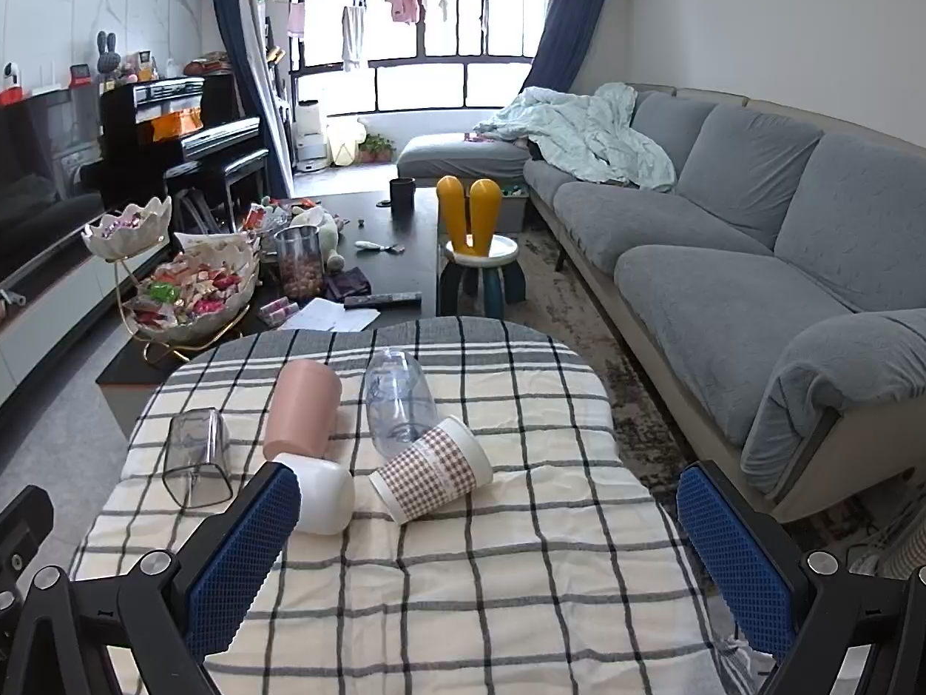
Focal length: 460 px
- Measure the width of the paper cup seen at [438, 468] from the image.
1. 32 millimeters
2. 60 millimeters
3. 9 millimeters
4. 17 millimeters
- 2
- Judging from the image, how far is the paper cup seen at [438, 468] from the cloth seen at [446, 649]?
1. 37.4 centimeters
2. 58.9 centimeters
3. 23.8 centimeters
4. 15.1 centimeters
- 4
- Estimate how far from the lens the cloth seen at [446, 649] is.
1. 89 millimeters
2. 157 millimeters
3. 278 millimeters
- 3
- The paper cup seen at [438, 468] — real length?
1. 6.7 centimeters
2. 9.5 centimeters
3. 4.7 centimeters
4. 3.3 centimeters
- 2
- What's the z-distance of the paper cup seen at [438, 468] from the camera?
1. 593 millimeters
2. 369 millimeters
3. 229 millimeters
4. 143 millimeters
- 2
